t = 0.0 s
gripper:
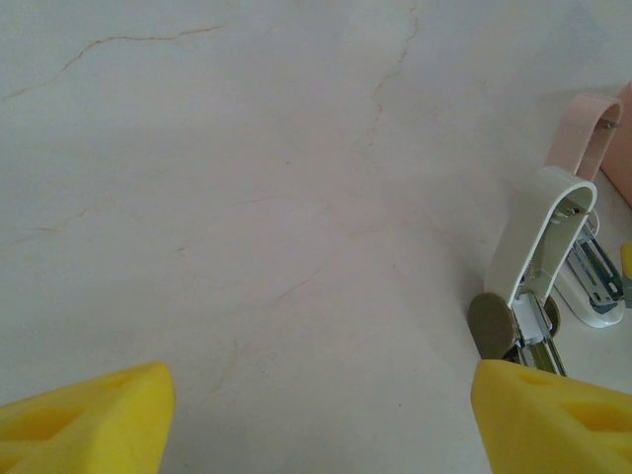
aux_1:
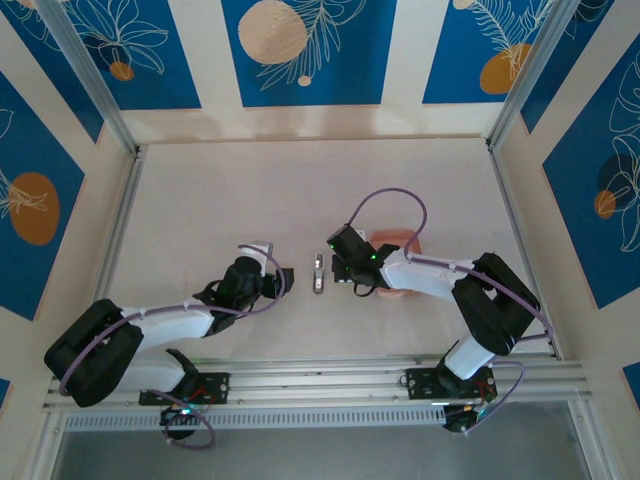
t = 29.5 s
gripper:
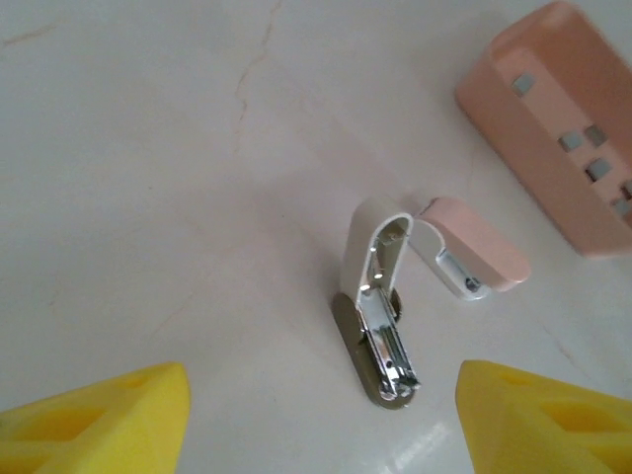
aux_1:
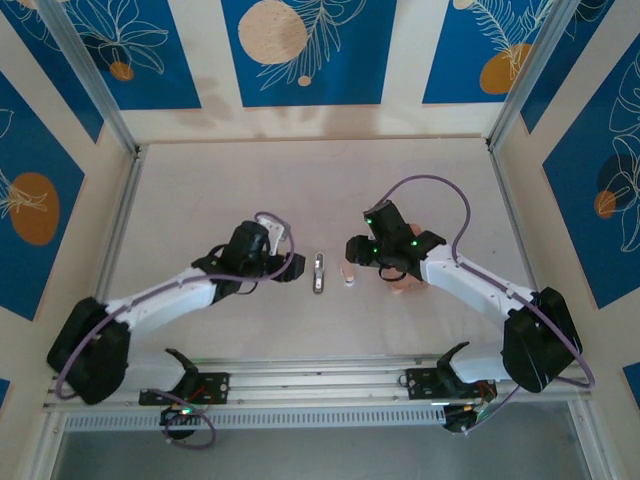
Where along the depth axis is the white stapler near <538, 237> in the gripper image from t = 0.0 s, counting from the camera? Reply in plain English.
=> Relative to the camera, the white stapler near <538, 237> in the gripper image from t = 0.0 s sits at a depth of 14.1 centimeters.
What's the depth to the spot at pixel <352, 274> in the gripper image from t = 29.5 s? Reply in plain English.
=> The camera is separated from the spot at pixel <352, 274> in the gripper image from t = 29.5 s by 18.0 centimeters.
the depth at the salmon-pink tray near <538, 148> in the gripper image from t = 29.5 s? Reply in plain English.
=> Relative to the camera, the salmon-pink tray near <538, 148> in the gripper image from t = 29.5 s sits at a depth of 25.6 centimeters.
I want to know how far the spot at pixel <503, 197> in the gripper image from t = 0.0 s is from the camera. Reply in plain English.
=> The range from the camera to the spot at pixel <503, 197> in the gripper image from t = 0.0 s is 22.3 centimeters.
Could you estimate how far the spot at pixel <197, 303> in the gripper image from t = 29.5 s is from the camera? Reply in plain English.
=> In camera coordinates, the spot at pixel <197, 303> in the gripper image from t = 29.5 s has a depth of 18.8 centimeters.
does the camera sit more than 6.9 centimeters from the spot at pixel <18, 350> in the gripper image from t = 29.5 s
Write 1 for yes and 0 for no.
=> 1
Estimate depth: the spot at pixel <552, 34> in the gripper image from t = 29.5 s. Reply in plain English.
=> The estimated depth of the spot at pixel <552, 34> in the gripper image from t = 29.5 s from the camera is 31.7 centimeters.
